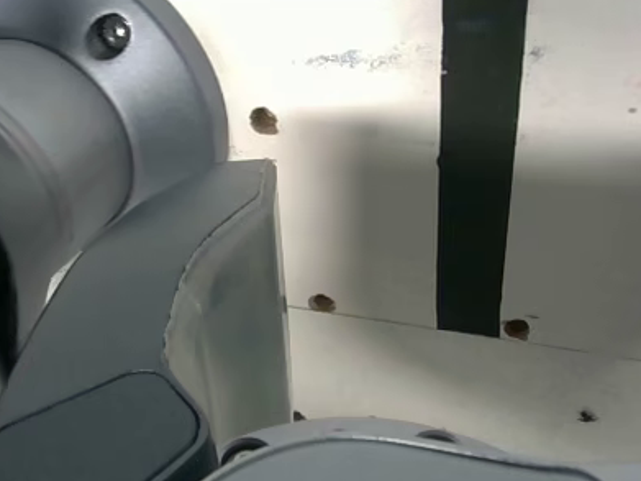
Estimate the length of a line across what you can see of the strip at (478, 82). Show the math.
True size ~ 2.0 cm
Opposite edges: (441, 82), (520, 83)
Size in the image = sqrt((520 - 441)**2 + (83 - 82)**2) = 79 px
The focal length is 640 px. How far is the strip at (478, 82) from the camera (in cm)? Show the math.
Depth = focal length * true size / size in the image = 640 * 2.0 / 79 = 16.2 cm
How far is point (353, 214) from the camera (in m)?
0.202
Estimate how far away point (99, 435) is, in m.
0.068
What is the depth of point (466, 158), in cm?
17.8
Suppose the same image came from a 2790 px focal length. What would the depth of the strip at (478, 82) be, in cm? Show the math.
Depth = focal length * true size / size in the image = 2790 * 2.0 / 79 = 70.6 cm
